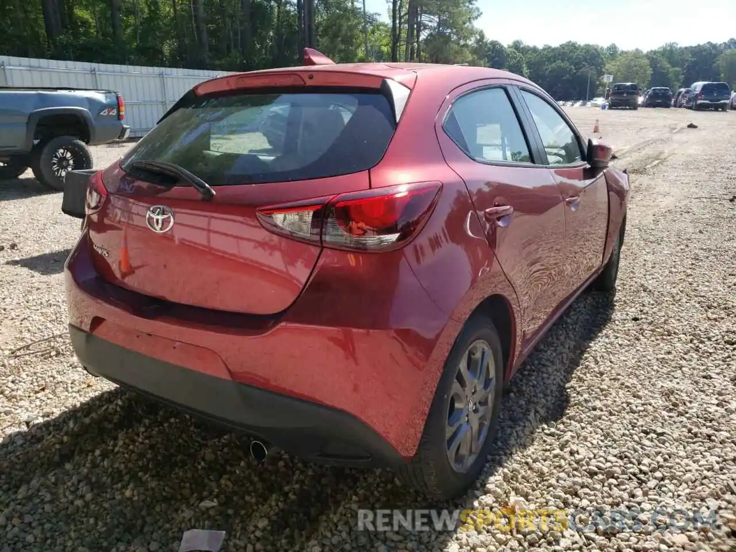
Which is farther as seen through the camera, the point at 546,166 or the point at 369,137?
the point at 546,166

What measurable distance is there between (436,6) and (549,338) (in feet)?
171

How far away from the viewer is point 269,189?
6.81 ft

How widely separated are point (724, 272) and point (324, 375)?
489 cm

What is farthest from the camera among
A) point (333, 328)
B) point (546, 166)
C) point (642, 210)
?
point (642, 210)

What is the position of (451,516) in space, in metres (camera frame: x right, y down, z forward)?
(0.33, 0.95, 2.45)

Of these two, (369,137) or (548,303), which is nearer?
(369,137)

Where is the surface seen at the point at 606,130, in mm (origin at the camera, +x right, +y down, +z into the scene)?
(8665, -5279, 22516)

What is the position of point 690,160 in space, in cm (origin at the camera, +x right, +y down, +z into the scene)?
(718, -257, 1379)

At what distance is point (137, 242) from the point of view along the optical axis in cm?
233

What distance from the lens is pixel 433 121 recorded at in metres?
2.39

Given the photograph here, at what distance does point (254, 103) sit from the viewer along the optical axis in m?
2.58

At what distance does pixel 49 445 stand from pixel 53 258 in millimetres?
3575

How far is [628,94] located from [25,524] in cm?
4496

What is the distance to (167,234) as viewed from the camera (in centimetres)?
222

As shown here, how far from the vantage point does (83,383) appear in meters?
3.41

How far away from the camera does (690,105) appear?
137 feet

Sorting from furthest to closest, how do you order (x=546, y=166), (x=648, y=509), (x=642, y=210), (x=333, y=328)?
(x=642, y=210), (x=546, y=166), (x=648, y=509), (x=333, y=328)

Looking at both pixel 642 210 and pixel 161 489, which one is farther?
pixel 642 210

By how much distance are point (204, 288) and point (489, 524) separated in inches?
55.8

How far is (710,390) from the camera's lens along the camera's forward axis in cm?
346

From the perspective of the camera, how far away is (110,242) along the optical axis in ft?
8.01

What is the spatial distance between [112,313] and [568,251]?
2344mm
